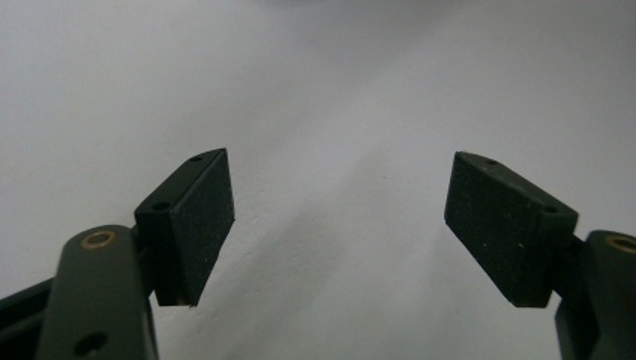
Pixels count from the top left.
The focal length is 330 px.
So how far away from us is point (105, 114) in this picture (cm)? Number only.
15.7
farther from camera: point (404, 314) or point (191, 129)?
point (191, 129)
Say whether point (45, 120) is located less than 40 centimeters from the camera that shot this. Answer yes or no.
Yes.
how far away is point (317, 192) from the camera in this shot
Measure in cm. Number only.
14.5
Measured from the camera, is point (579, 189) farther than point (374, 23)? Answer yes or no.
No.
